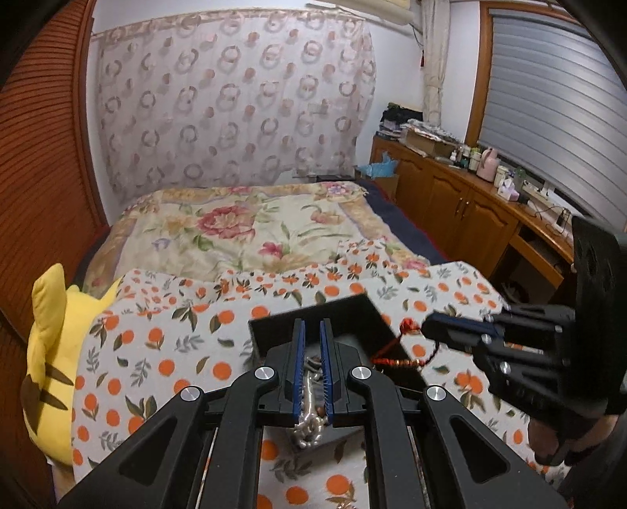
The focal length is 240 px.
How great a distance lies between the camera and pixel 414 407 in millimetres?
65

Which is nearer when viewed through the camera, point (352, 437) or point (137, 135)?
point (352, 437)

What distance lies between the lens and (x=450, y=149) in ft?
4.729

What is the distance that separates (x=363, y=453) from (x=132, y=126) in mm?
2196

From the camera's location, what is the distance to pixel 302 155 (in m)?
1.931

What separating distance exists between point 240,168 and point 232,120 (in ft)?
1.401

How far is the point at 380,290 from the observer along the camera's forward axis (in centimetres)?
34.6

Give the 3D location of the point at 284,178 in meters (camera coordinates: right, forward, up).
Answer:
(-0.252, 2.025, 0.780)

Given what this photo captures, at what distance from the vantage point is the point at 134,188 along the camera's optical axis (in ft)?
5.065

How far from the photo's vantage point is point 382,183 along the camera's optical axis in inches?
69.49

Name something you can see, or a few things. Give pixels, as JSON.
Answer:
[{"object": "window blind", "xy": [549, 117]}]

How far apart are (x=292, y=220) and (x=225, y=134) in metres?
1.165

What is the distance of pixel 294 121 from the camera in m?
1.717

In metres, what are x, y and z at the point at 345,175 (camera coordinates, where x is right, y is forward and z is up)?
(0.302, 2.105, 0.840)

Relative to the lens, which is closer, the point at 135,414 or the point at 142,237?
the point at 135,414

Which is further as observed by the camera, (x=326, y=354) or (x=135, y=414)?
(x=135, y=414)

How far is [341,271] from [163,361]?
23.53 inches

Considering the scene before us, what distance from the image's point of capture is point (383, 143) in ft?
6.242
